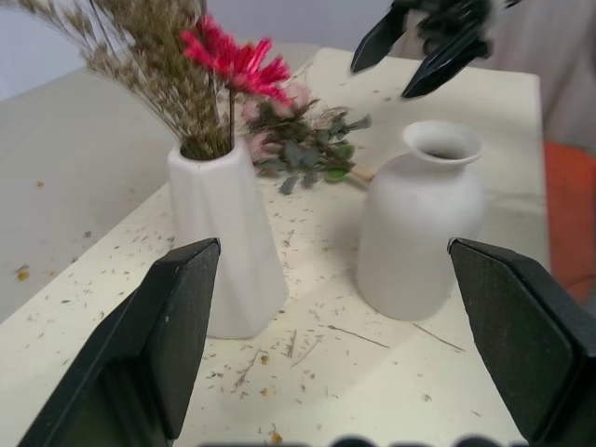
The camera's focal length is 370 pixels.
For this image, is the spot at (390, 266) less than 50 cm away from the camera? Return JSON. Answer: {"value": true}
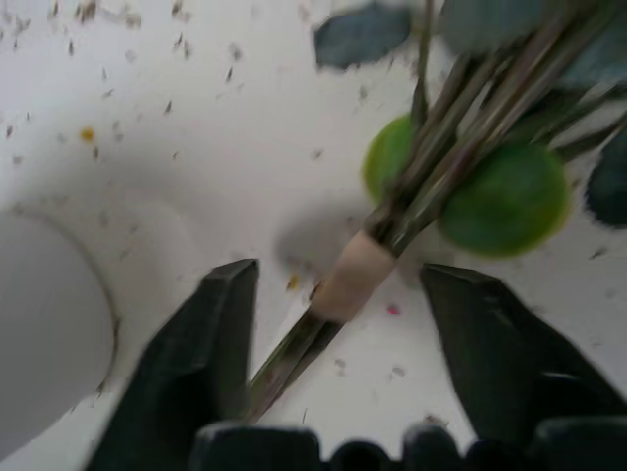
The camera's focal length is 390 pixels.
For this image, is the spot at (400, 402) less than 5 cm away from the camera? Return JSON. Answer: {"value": false}
